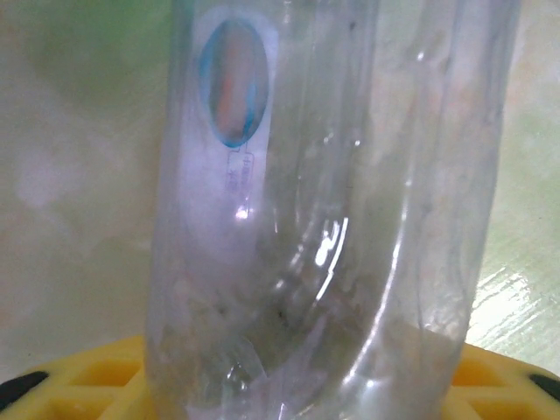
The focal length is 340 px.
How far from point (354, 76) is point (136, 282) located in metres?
0.080

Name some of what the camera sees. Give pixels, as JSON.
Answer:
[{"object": "clear plastic bottle", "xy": [324, 219]}]

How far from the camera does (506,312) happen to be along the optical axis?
0.314ft

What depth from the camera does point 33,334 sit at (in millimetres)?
95

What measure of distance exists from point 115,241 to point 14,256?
0.029 meters

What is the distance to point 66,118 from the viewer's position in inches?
3.65

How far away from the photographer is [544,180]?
94 millimetres

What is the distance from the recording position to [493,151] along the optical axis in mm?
95

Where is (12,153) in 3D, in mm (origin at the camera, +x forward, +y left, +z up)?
(93, 73, 15)

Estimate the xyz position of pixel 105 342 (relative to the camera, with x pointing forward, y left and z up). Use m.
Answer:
(0.095, 0.049, -0.037)

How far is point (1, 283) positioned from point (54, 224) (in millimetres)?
22

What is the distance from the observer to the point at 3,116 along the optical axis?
0.303 feet

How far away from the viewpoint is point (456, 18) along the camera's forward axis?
0.093 metres

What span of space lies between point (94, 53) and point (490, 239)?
12.0 cm

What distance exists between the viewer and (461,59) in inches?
3.66
